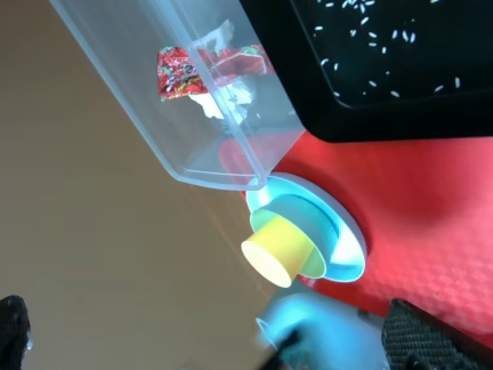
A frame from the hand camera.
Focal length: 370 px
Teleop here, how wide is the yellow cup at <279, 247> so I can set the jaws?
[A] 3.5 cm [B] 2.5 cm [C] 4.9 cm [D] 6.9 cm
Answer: D
